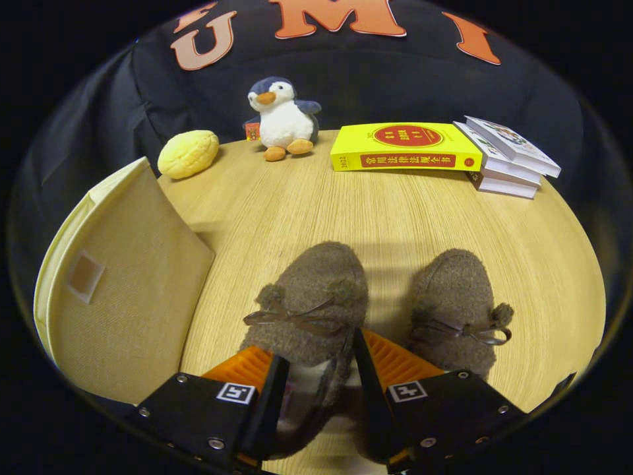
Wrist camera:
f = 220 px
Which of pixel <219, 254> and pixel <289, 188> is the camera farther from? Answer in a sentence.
As for pixel <219, 254> and pixel <289, 188>, the farther away is pixel <289, 188>.
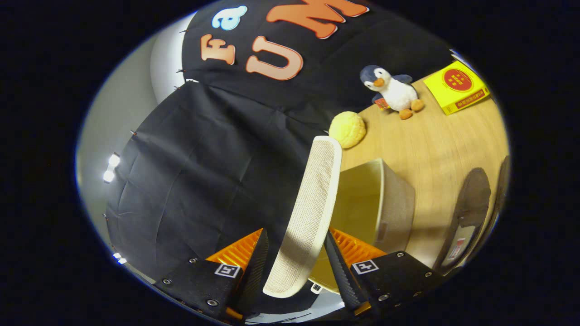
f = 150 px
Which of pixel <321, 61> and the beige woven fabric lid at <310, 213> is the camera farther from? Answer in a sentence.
As for pixel <321, 61> and the beige woven fabric lid at <310, 213>, the farther away is pixel <321, 61>.
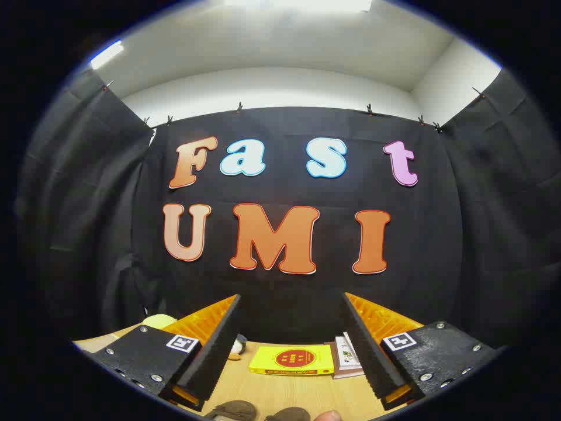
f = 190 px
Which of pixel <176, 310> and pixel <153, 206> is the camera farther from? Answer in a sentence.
As for pixel <176, 310> and pixel <153, 206>, the farther away is pixel <153, 206>.
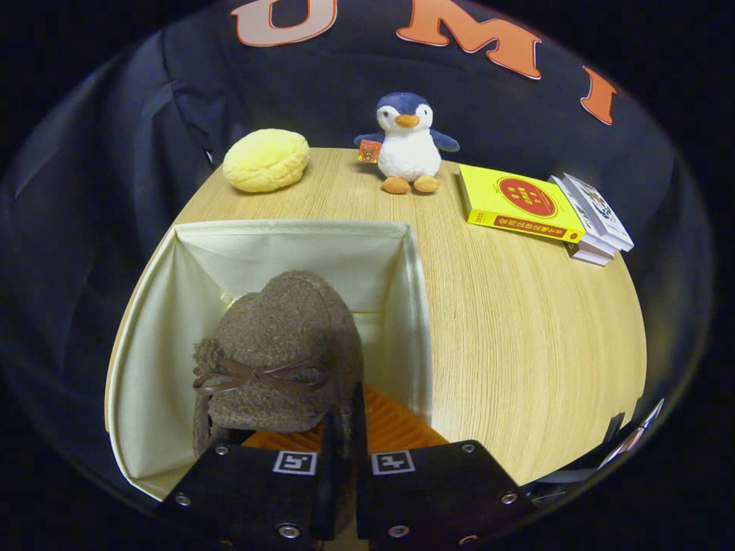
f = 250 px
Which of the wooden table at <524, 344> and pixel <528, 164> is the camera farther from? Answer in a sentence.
As for the wooden table at <524, 344> and pixel <528, 164>, the farther away is pixel <528, 164>.
